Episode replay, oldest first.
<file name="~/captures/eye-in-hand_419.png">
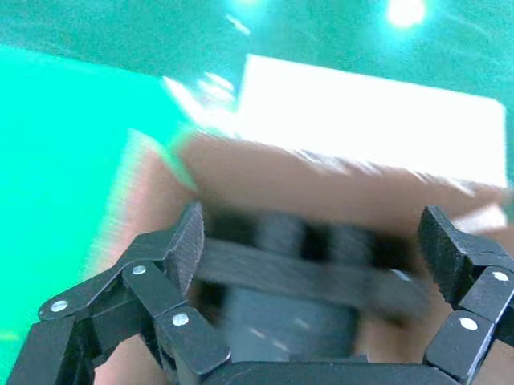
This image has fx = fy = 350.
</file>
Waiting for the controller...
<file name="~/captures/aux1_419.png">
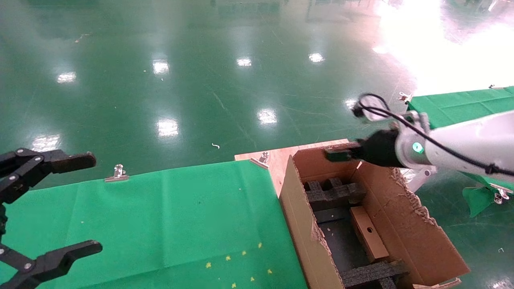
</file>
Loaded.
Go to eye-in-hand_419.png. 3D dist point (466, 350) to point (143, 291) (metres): 0.078
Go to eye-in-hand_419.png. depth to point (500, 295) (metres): 0.085
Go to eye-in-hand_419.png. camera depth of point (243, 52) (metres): 0.452
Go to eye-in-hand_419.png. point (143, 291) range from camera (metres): 0.095
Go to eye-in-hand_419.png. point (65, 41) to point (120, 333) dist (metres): 0.479
